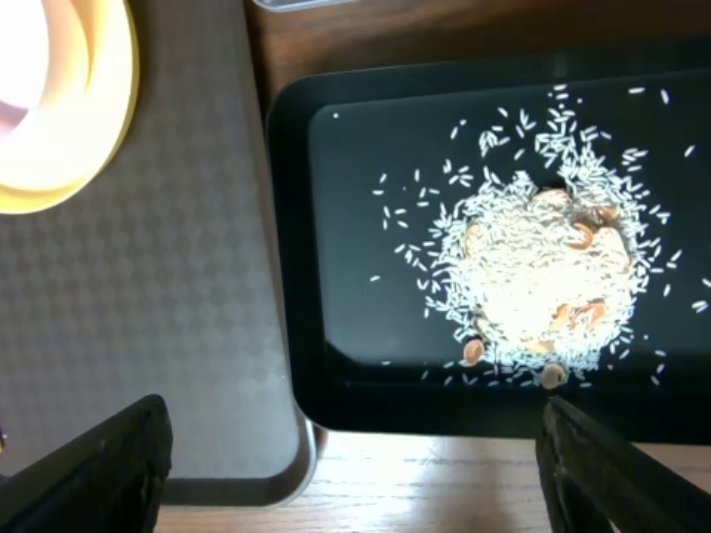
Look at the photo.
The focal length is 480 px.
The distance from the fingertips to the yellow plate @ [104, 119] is 272 mm.
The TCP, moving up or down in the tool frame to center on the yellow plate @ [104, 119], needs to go 31 mm up.
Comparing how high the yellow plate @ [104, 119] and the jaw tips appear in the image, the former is higher.
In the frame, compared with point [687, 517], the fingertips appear higher.
